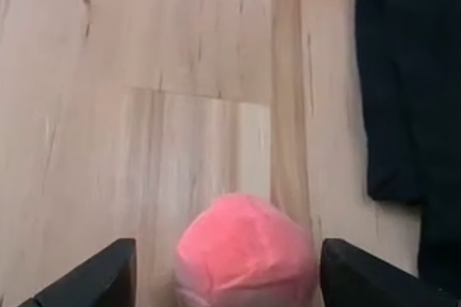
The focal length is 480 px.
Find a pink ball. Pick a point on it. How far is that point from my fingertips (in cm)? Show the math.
Where the fingertips would meet: at (238, 264), depth ≈ 11.0 cm
Pink ball: at (248, 265), depth ≈ 9.2 cm
Ahead = object depth − fingertip depth = 9.2 − 11.0 = -1.8 cm
Right of the fingertips ≈ 0.0 cm
Down from the fingertips ≈ -0.3 cm
Total distance = √(ahead² + right² + down²) = √((-1.8)² + 0.0² + (-0.3)²) = 1.8 cm
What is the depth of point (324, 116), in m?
0.144
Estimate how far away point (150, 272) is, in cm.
12.0
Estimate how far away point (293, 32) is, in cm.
15.3
